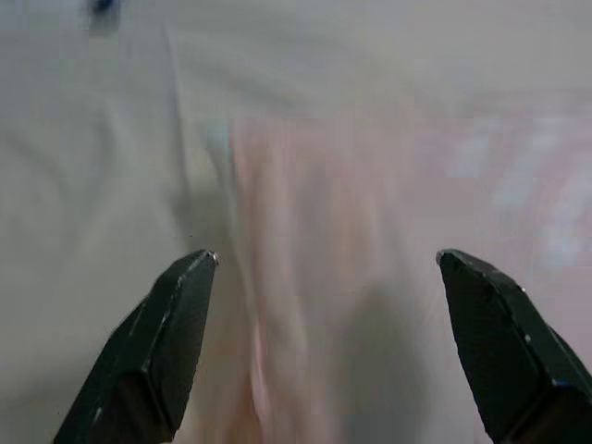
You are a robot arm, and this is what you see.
Next, the distance between the point at column 184, row 328 and the point at column 95, row 180. Report lengths in centimetres. Just the number.
31.5
Next, the distance between the point at column 525, row 329 and the point at column 284, row 93. Report lengths in centimetres. Just the number.
36.2
Next, the distance between the point at column 142, row 130 and the point at column 87, row 174. Report lengths in centimetres. Just the number.
6.9
Say the depth of the point at column 447, row 280. Report lengths in centimetres. Just the number.
10.8
Could you estimate how far the point at column 142, row 130 is from the camera (centimetres)? Just the number.
38.1
What's the camera depth reading for the point at column 95, row 180 (centimetres)? Just the number.
34.6
